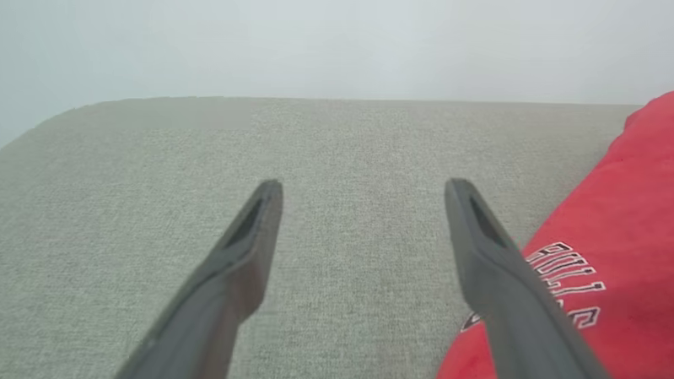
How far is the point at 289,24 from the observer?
1.844ft

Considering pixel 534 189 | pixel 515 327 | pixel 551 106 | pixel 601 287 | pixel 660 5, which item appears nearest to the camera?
pixel 515 327

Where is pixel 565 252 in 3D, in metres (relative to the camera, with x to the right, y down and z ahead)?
(0.115, 0.032, 0.198)

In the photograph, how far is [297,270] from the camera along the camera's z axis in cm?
22.7

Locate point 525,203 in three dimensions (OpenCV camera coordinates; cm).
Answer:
(12.7, 0.9, 26.8)

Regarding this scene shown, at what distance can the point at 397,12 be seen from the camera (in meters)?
0.549

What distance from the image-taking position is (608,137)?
0.350m

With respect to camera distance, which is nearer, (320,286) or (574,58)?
(320,286)

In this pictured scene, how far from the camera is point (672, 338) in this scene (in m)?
0.167

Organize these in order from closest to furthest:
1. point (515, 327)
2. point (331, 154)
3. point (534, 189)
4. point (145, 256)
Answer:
point (515, 327) < point (145, 256) < point (534, 189) < point (331, 154)

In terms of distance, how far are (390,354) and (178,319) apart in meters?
0.141

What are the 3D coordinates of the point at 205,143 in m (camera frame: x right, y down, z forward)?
(-0.110, -0.038, 0.344)

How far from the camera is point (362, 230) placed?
0.250m

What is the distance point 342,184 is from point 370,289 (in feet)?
0.308

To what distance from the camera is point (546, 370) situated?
6.0 cm

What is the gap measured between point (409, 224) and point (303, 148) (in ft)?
0.400

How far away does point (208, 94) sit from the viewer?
24.26 inches

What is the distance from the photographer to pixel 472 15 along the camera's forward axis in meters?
0.547

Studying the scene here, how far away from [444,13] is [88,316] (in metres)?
0.534

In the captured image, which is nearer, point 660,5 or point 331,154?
point 331,154

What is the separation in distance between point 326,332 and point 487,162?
0.190m

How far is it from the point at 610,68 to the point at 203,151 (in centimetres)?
59.1

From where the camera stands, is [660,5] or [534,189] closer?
[534,189]
